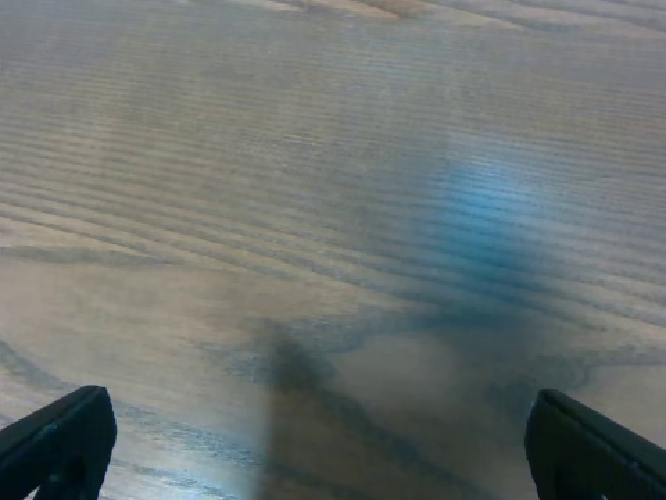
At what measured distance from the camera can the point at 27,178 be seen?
237 mm

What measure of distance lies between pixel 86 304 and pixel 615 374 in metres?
0.23

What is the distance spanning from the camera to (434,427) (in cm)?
17.6

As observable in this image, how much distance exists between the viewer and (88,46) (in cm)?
28.1

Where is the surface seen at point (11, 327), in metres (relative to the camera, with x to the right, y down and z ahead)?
(-0.149, 0.036, 0.201)

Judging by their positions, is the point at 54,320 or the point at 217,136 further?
the point at 217,136

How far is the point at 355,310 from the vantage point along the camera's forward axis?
0.648 feet

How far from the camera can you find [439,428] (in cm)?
17.5

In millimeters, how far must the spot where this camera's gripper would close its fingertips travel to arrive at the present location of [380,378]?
94

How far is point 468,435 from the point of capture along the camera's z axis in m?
0.17

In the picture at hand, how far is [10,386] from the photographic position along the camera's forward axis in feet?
0.62

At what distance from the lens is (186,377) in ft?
0.62

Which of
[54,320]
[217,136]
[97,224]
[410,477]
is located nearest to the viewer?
[410,477]

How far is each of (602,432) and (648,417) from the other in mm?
131

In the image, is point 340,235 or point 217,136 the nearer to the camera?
point 340,235

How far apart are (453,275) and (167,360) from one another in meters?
0.13

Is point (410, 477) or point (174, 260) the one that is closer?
point (410, 477)

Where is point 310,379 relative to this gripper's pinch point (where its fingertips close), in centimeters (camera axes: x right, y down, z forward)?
(-0.5, 1.9, 9.0)

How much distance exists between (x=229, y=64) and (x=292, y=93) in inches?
1.84

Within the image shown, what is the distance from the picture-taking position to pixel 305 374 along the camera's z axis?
186 mm

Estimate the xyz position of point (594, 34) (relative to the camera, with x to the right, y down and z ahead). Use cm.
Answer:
(15.0, -12.4, 26.3)

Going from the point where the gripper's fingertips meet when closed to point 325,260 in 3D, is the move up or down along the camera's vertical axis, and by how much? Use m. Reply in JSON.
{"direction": "up", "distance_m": 0.029}

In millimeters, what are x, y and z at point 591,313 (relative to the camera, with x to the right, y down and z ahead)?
(108, 27, 192)

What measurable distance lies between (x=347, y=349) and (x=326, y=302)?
0.02 meters

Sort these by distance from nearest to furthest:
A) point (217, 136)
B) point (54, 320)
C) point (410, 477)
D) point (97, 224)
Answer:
point (410, 477)
point (54, 320)
point (97, 224)
point (217, 136)

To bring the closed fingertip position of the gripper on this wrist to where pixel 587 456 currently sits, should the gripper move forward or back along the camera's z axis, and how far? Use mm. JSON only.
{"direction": "back", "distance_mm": 20}
